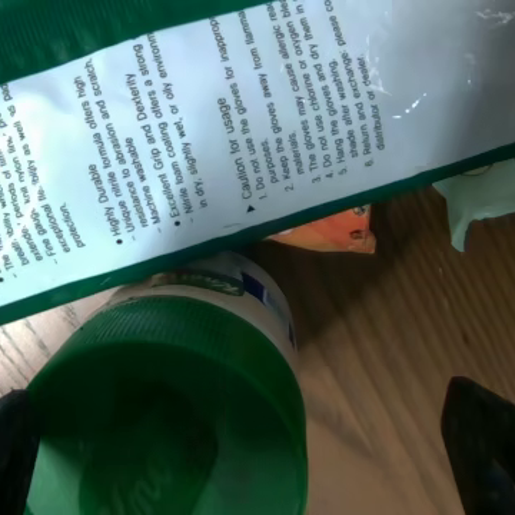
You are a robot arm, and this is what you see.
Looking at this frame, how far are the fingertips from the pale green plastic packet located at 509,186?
12.3 centimetres
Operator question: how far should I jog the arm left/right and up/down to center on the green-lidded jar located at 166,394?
1.1 centimetres left; 1.0 centimetres up
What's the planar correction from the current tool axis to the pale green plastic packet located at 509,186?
9.2 centimetres right; 2.9 centimetres up
